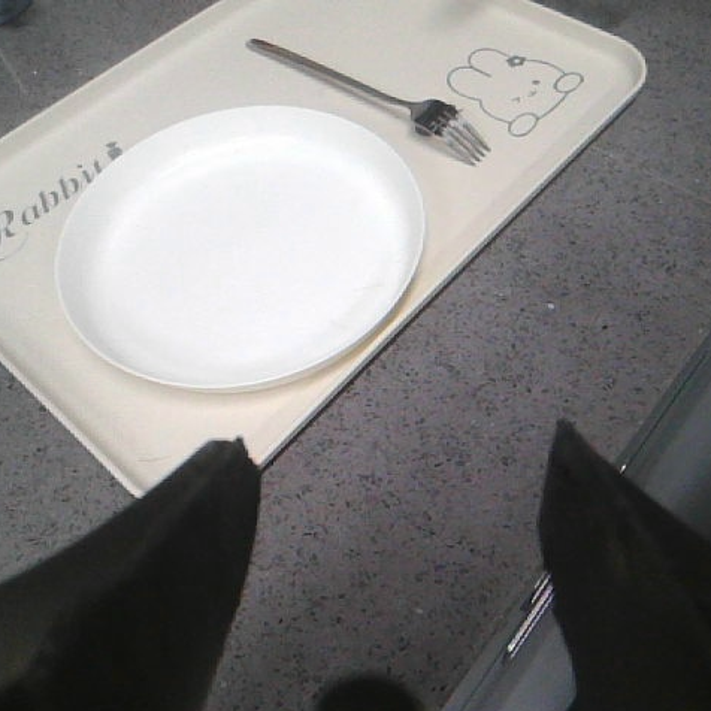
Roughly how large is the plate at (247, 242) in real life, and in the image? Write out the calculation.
Actual size: about 18.3 cm
Edge pixels: (57, 286), (423, 212)
Size in pixels = sqrt((423 - 57)^2 + (286 - 212)^2) = 373 px
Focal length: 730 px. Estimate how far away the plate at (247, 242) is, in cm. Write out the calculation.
Distance = focal length * actual size / size in pixels = 730 * 18.3 / 373 = 35.8 cm
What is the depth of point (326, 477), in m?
0.315
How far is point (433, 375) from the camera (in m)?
0.339
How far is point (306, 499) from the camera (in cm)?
31.0
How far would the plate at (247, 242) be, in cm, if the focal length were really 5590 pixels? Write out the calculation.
Distance = focal length * actual size / size in pixels = 5590 * 18.3 / 373 = 274.3 cm
